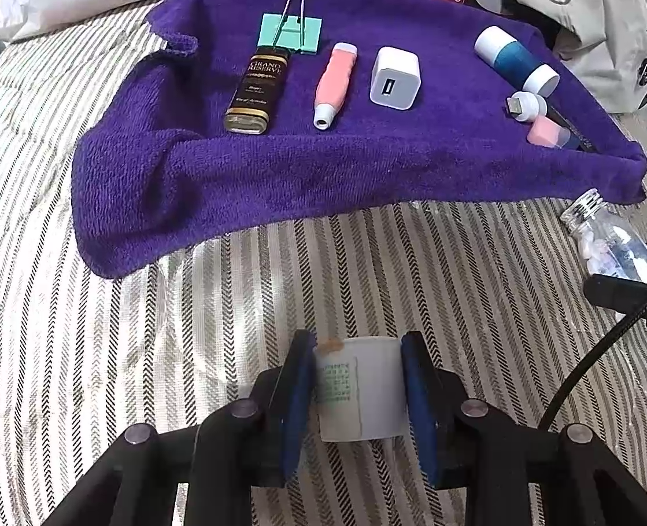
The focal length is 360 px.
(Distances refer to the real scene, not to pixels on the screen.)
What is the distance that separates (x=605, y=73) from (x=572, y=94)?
87mm

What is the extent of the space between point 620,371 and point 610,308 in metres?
0.038

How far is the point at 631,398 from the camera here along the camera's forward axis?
0.131 meters

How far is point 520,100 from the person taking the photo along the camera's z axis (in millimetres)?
208

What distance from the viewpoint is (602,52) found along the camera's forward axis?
0.771 feet

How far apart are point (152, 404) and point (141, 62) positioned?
0.475 ft

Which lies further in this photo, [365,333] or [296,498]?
[365,333]

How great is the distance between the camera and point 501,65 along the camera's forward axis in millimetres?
241

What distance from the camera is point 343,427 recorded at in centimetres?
10.0

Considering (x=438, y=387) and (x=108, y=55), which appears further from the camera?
(x=108, y=55)

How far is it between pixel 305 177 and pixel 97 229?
0.271 ft

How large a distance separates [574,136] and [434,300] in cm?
16.9

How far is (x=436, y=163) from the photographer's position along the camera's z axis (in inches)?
5.72

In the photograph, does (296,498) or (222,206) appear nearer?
(296,498)

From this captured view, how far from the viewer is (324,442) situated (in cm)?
11.3

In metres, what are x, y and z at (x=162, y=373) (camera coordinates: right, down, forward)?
(-0.059, 0.040, 0.116)

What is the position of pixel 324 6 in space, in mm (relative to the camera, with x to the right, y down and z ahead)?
(-4, -209, 236)

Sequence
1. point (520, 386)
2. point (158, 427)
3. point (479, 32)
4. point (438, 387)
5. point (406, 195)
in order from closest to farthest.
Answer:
point (438, 387) → point (158, 427) → point (520, 386) → point (406, 195) → point (479, 32)

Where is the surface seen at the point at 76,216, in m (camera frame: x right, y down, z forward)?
(-0.087, -0.015, 0.102)

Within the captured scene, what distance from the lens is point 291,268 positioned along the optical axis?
144mm

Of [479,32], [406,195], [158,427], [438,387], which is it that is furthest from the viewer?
[479,32]

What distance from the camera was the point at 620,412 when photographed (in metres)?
0.127

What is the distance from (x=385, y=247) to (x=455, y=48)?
9.18 inches
